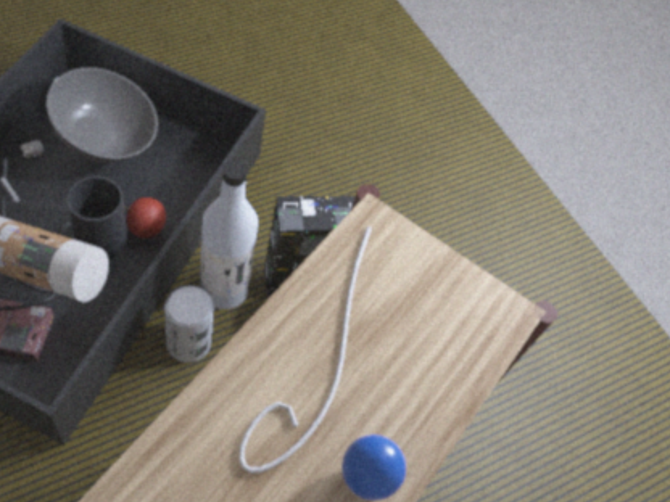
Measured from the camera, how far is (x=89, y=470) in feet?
3.318

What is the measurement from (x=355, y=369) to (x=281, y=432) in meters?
0.075

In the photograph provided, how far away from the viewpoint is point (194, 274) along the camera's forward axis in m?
1.203

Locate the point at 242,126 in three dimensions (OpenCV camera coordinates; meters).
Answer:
(-0.159, -0.213, 1.299)

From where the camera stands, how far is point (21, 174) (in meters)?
1.245

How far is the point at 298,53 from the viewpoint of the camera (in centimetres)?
150.8

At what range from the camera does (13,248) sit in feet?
3.314

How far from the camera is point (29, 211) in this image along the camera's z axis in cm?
121.0

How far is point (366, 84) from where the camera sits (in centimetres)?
149.3

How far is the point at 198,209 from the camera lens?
1.142m

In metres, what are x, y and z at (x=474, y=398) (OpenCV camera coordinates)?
(0.103, 0.110, 0.576)

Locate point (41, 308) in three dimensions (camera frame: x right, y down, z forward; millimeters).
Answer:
(-433, 84, 1092)

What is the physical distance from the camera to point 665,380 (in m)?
1.246
